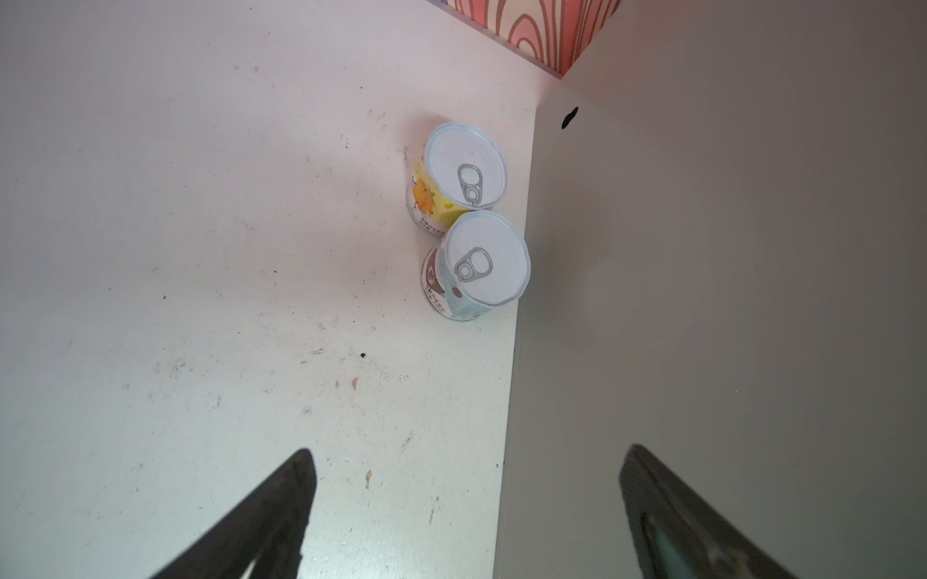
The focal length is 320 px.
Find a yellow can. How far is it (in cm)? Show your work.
Location: (458, 182)
Opposite edges: (417, 162), (497, 202)
Size in pixels = √((497 - 417)² + (202 - 162)²) = 89 px
True size ≈ 7.1 cm
Distance = focal length · true size / size in pixels = 320 · 7.1 / 89 = 25.5 cm
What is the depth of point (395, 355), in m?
0.264
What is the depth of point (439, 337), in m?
0.283
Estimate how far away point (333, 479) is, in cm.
22.6
